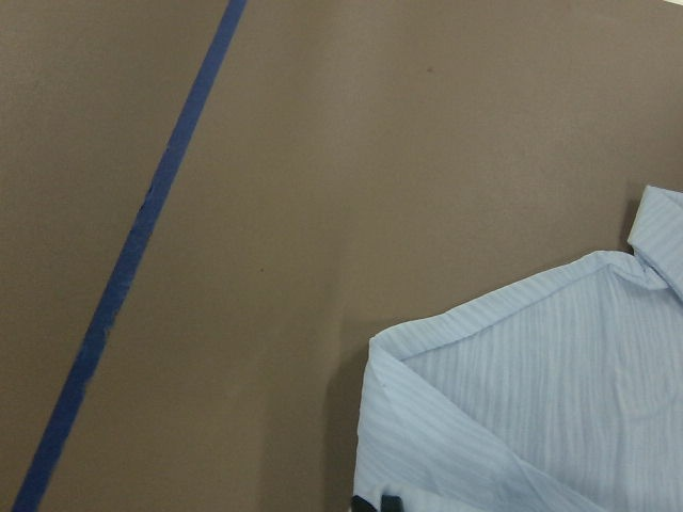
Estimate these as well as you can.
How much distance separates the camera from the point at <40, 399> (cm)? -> 21.1
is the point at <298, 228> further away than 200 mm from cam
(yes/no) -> Yes.
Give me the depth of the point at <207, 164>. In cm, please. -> 25.7
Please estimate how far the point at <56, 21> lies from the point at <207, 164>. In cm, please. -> 12.2
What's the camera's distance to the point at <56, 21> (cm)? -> 27.2
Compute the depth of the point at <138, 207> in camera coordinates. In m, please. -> 0.244
